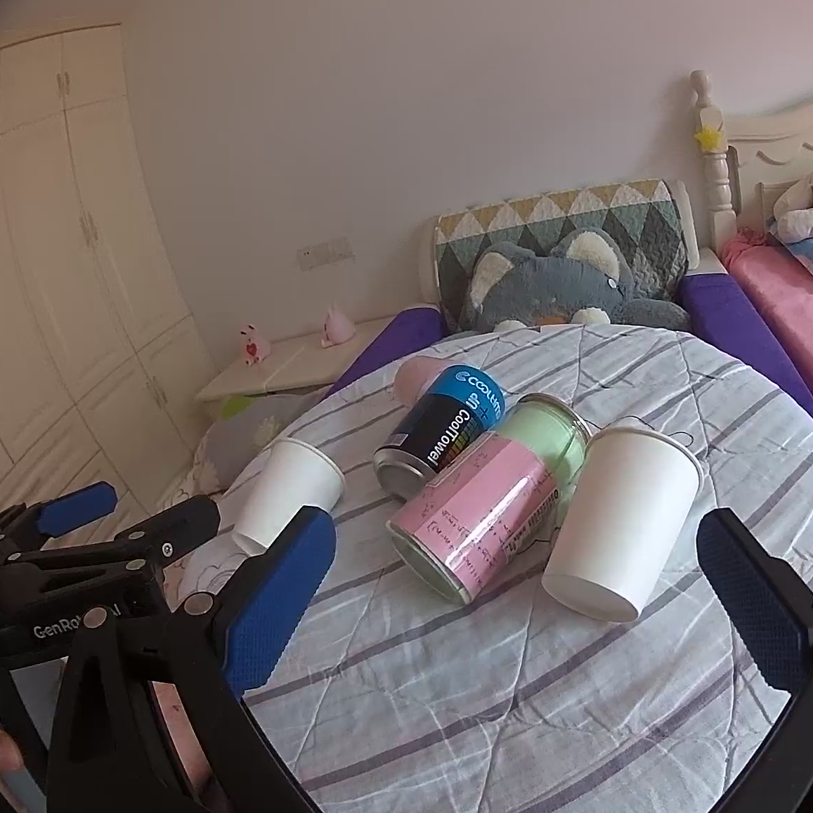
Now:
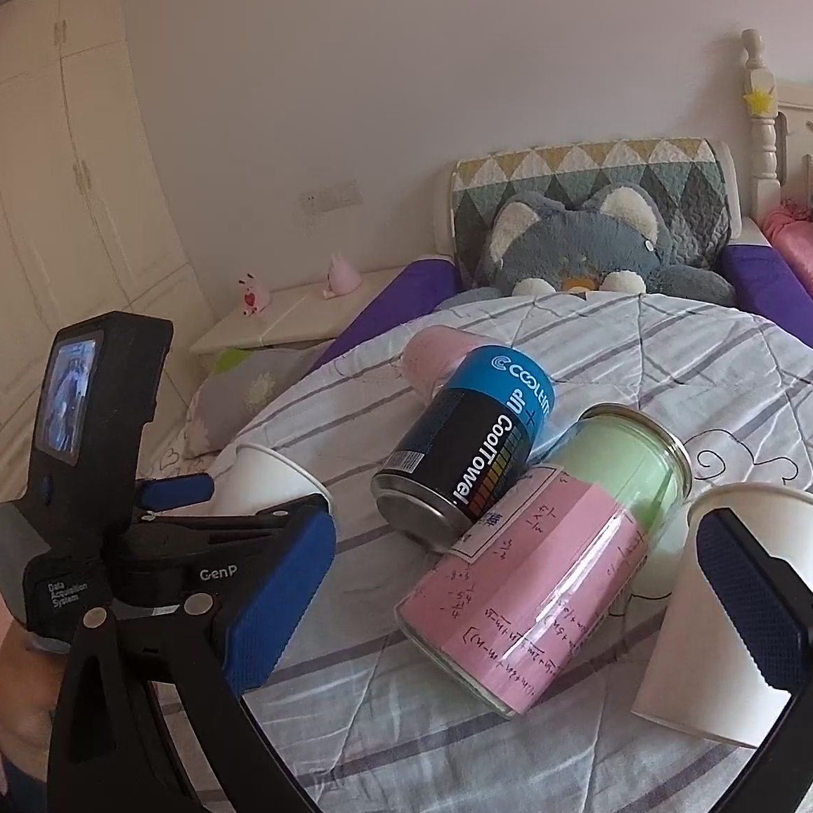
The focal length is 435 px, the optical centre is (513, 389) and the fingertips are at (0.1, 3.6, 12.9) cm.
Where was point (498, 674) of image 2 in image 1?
[455, 560]
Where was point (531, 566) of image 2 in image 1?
[473, 487]
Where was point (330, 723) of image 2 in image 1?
[338, 633]
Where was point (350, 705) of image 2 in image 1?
[353, 618]
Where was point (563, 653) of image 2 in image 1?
[497, 548]
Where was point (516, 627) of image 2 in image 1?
[465, 525]
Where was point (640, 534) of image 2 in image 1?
[548, 472]
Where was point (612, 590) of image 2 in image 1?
[529, 508]
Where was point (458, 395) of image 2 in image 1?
[431, 398]
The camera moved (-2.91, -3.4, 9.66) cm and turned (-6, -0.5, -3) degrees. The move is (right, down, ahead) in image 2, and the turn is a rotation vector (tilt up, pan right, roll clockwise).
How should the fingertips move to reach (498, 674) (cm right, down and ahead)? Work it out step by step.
Same point in image 1: (455, 560)
Lens distortion: too large to triangulate
Depth by eye ≈ 12.1 cm
Right of the camera ≈ -0.5 cm
Down from the camera ≈ 9.4 cm
Offset = (right, down, depth) − fingertips = (-0.5, 9.4, 12.1) − (0.1, 3.6, 12.9) = (-0.6, 5.8, -0.8) cm
Would the fingertips close on that exact spot? no
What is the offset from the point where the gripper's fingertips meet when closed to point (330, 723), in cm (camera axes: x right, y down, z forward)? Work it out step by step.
Same point in image 1: (338, 633)
Lens distortion: too large to triangulate
Depth by eye ≈ 14.4 cm
Right of the camera ≈ -8.5 cm
Down from the camera ≈ 15.5 cm
Offset = (right, down, depth) − fingertips = (-8.5, 15.5, 14.4) − (0.1, 3.6, 12.9) = (-8.6, 11.9, 1.5) cm
Would the fingertips close on that exact spot? no
